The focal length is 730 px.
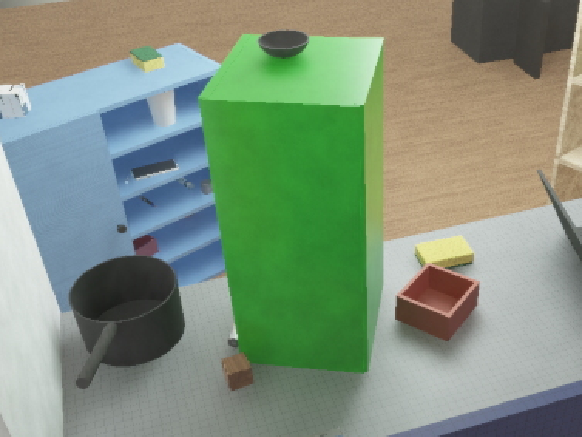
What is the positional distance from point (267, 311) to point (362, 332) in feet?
0.558

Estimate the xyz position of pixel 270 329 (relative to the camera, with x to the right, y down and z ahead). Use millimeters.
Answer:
(-36, 200, 1318)

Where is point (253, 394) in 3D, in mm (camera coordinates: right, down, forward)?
(-67, 317, 1314)

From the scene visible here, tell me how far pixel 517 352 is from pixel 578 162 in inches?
54.26

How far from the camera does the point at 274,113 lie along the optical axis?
1.070m

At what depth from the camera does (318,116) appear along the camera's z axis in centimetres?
105.7

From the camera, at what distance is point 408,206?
2934 mm

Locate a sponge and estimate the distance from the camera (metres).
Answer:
(445, 252), 1.569 metres

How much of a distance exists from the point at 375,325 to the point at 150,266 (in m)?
0.468

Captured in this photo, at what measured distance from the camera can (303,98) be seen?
3.501 ft

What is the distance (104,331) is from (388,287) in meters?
0.577

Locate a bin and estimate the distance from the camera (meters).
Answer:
[440,297], 1.488 meters

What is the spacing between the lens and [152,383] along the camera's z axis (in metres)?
1.358

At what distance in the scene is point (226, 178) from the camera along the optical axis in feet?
3.779

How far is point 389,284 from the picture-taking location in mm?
1539

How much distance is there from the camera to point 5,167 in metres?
1.328

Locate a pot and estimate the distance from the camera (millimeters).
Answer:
(127,298), 1549 millimeters
